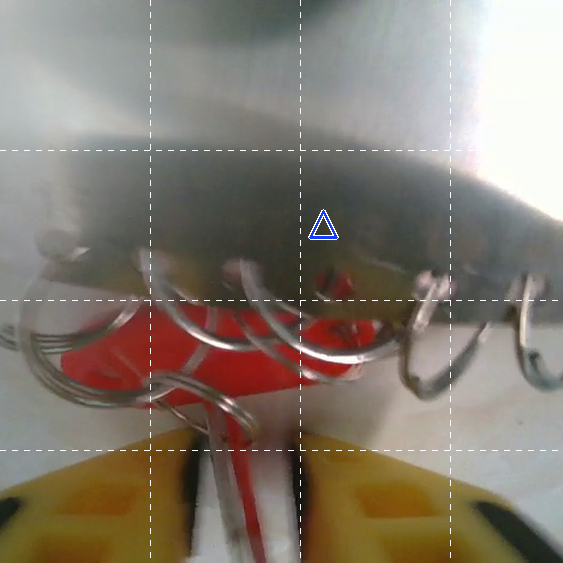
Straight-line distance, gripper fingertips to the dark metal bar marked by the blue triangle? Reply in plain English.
Distance from the fingertips to the dark metal bar marked by the blue triangle: 58 millimetres.
